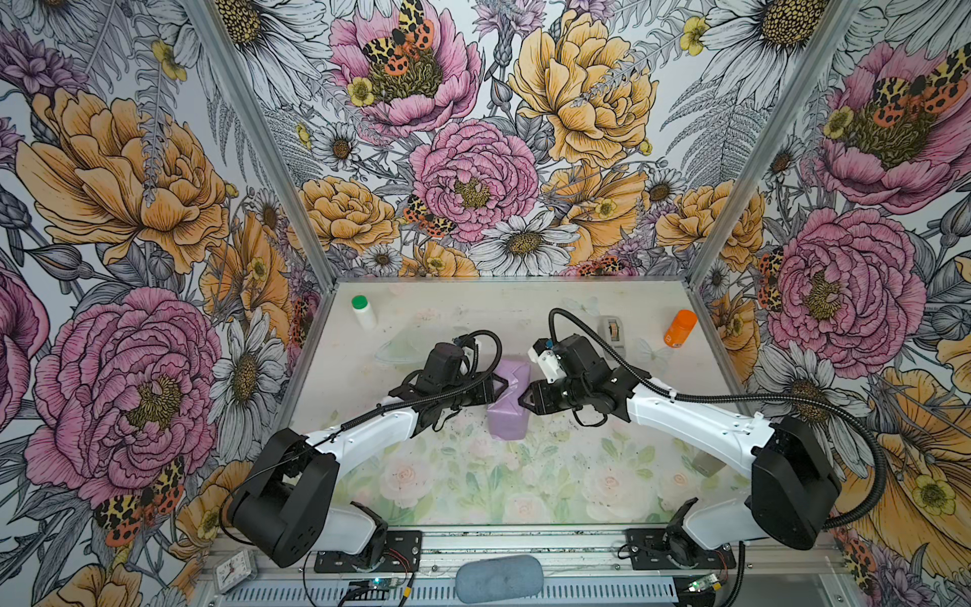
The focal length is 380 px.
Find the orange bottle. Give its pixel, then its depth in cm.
(684, 321), 101.1 cm
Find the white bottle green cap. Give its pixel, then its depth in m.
(362, 309), 1.057 m
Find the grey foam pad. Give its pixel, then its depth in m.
(520, 577), 0.698 m
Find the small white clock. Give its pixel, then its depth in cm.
(236, 571), 70.8 cm
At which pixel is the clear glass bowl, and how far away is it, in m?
(410, 345), 1.085 m
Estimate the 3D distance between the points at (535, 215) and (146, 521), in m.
1.042
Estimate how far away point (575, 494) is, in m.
0.829
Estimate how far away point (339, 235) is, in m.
1.157
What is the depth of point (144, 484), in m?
0.617
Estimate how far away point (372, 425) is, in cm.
54.6
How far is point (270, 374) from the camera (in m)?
0.966
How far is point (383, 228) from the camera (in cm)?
113.4
